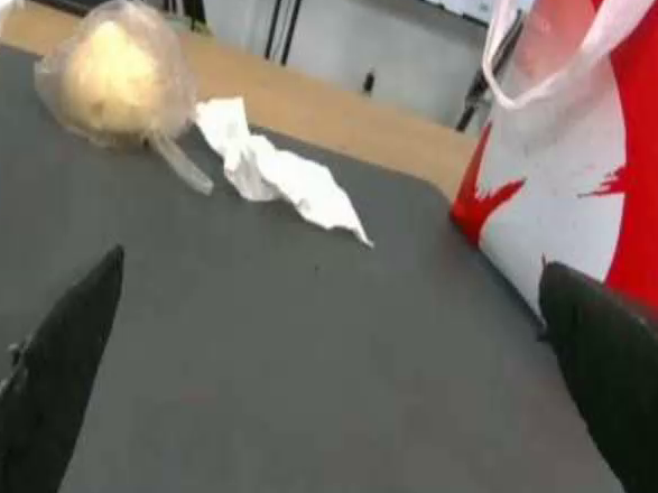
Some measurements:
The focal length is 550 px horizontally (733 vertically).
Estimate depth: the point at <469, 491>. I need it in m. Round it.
0.27 metres
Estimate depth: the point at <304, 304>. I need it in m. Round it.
0.33 metres
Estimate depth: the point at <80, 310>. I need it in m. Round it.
0.10 metres
